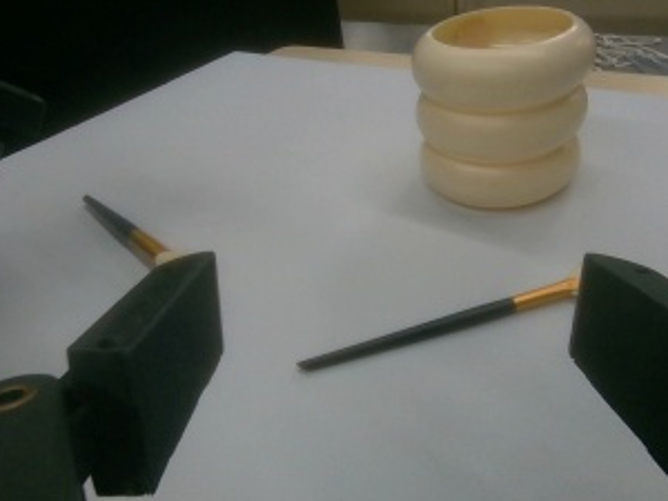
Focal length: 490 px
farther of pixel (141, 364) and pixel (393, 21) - Pixel (393, 21).
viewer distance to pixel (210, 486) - 20 cm.
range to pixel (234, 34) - 127 cm.
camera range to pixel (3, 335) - 30 cm.
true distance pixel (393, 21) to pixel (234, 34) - 101 cm.
